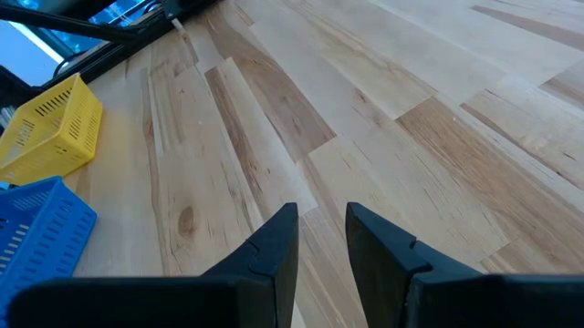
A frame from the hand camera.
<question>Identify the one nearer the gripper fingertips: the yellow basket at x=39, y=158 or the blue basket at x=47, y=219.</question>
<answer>Closest is the blue basket.</answer>
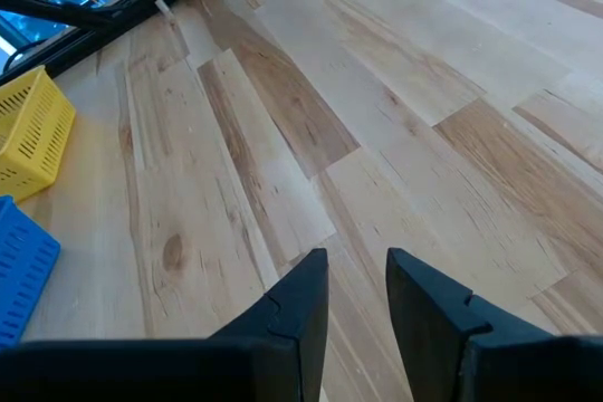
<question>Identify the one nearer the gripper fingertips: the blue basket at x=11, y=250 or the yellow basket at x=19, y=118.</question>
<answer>Closest is the blue basket.</answer>
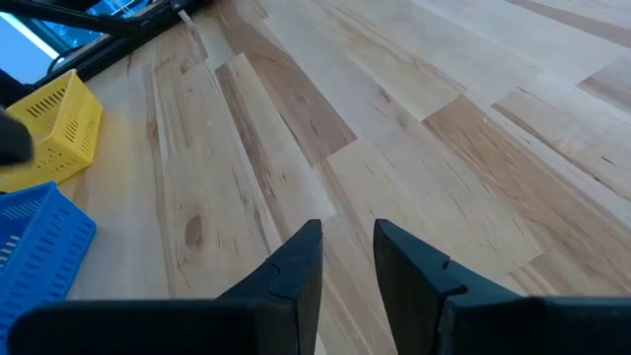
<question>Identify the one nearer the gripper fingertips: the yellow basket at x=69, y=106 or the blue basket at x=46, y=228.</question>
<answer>Closest is the blue basket.</answer>
